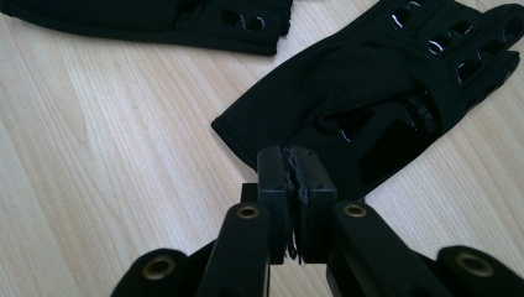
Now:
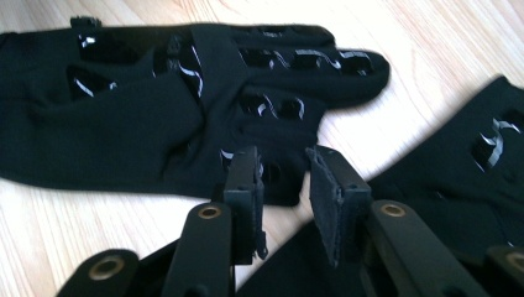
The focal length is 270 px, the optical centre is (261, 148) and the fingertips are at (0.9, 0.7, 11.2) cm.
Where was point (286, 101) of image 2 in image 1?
out of view
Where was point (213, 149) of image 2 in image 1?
[213, 7]
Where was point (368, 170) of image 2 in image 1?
[323, 33]
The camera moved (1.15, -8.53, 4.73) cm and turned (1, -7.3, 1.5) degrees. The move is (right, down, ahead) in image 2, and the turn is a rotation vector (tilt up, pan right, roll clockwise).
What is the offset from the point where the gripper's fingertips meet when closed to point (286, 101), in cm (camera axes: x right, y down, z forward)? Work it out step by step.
Same point in image 1: out of view, so can't triangulate
Depth ≈ 13.4 cm
Right of the camera = (x - centre x) × depth / focal length = (286 - 261) × 13.4 / 270 = 1.2 cm
Down from the camera = (y - centre y) × depth / focal length = (101 - 148) × 13.4 / 270 = -2.3 cm
From the fingertips = (right, down, depth) - fingertips = (1.2, -2.3, 13.4) - (0.9, 0.7, 11.2) = (0.3, -3.0, 2.2) cm
Between the fingers? no
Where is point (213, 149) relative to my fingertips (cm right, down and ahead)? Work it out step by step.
Same point in image 1: (213, 7)
Lens distortion: small
Corrected for the turn = (213, 7) rotated by (-1, 7.3, -1.5) degrees = (245, 16)
Parallax in y = 16 - 149 = -133 px
Pixels from centre = 16 - 148 = -132 px
Depth = (focal length × move down - pixels from centre × move ahead) / parallax = (270 × (-8.53) - (-132) × 4.73) / (-133) = (-2303.1 - (-624.36)) / (-133) = -1678.74 / (-133) = 12.6 cm
Right of the camera = (x - centre x) × depth / focal length = (213 - 261) × 12.6 / 270 = -2.2 cm
Down from the camera = (y - centre y) × depth / focal length = (149 - 148) × 12.6 / 270 = 0.0 cm
From the fingertips = (right, down, depth) - fingertips = (-2.2, 0.0, 12.6) - (0.9, 0.7, 11.2) = (-3.1, -0.7, 1.4) cm
Between the fingers? no
